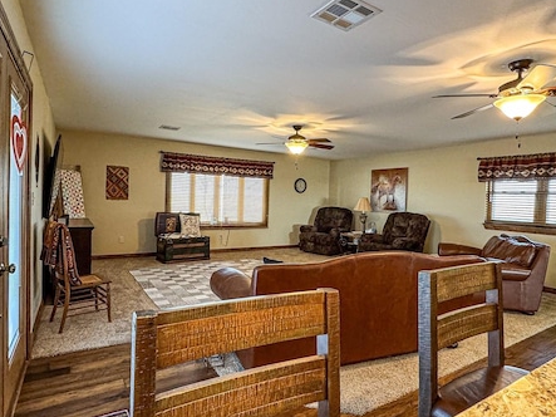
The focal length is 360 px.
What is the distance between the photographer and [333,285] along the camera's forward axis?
7.94 feet

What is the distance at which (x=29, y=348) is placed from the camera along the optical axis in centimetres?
263

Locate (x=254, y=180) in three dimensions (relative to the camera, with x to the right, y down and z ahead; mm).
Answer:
(-532, -650, 8252)

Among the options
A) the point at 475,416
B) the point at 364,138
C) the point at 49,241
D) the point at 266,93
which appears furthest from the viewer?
the point at 364,138

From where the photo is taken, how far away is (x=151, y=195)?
710 cm

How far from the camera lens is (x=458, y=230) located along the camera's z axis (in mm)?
6513

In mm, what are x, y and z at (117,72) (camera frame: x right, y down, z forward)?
(-1444, -1230, 3281)

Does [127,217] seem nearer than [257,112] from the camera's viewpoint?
No

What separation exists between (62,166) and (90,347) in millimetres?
4350

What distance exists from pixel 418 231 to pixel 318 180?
3162 millimetres

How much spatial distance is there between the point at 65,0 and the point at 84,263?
10.1 ft

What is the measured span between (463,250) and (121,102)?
16.6 feet

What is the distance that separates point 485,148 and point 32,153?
639 centimetres

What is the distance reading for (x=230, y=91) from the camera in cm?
374

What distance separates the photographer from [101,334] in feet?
10.3

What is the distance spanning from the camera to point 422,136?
226 inches

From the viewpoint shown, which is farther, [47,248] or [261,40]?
[47,248]

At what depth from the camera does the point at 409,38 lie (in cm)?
242

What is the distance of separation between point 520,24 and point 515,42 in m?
0.27

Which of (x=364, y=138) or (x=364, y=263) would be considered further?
(x=364, y=138)

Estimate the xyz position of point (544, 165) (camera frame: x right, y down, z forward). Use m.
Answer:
(3.96, -0.65, 5.28)

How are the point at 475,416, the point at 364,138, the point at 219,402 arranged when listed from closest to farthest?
the point at 475,416
the point at 219,402
the point at 364,138

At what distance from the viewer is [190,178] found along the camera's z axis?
7.47 meters
